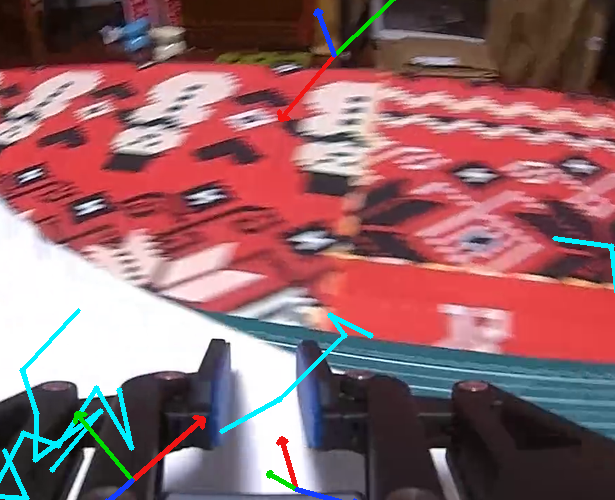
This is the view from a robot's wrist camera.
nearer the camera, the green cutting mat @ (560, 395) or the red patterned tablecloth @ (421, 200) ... green cutting mat
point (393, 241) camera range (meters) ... 0.254
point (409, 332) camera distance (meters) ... 0.213
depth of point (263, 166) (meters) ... 0.307
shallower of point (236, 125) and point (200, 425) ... point (200, 425)
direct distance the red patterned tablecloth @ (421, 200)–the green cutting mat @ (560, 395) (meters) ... 0.134
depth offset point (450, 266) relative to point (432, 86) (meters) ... -0.141
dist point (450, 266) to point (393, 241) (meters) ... 0.032
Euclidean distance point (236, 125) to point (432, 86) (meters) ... 0.157
